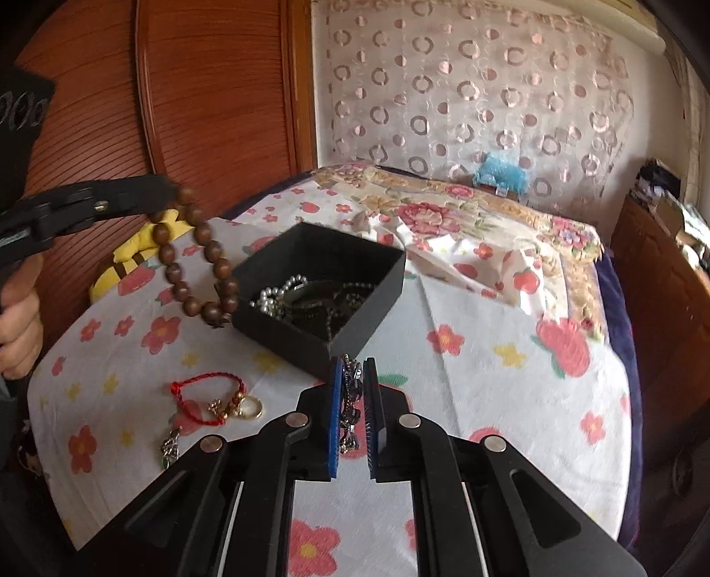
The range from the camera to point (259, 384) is 8.2 inches.
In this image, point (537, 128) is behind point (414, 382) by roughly 42.6 inches.
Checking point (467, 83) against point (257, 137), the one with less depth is point (257, 137).
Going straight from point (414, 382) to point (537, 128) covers 76.7 inches.
